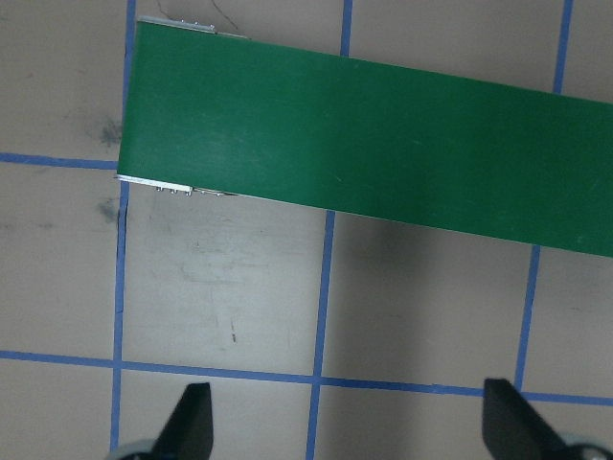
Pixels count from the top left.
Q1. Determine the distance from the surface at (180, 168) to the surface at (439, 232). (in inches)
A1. Somewhere around 11.7 inches.

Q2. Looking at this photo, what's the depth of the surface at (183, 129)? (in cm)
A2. About 43.7 centimeters from the camera.

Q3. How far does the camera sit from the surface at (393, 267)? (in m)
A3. That's 0.521 meters.

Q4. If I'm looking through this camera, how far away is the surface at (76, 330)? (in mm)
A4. 530 millimeters, roughly.

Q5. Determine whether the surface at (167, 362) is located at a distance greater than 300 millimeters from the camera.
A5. Yes.

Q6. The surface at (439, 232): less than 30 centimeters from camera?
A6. No.

